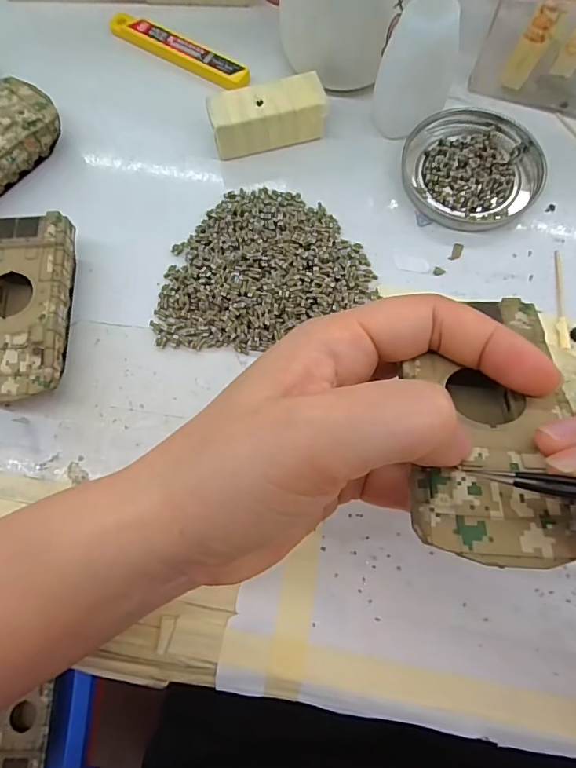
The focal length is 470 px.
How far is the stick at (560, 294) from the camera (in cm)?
25.2
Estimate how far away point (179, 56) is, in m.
0.299
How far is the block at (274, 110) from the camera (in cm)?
27.6
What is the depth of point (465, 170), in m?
0.270
